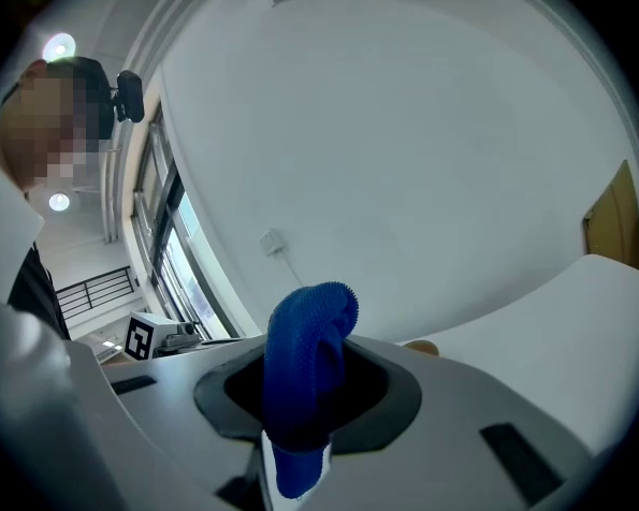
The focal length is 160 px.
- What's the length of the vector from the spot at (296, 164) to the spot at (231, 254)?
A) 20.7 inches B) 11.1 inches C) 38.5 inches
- A
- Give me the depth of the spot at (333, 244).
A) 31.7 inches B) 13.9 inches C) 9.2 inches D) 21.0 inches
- D
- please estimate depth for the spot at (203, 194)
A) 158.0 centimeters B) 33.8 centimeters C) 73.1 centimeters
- C
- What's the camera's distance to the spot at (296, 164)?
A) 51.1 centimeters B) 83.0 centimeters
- A
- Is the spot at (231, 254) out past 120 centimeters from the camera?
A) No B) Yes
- A
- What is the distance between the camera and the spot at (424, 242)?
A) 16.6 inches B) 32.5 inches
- A
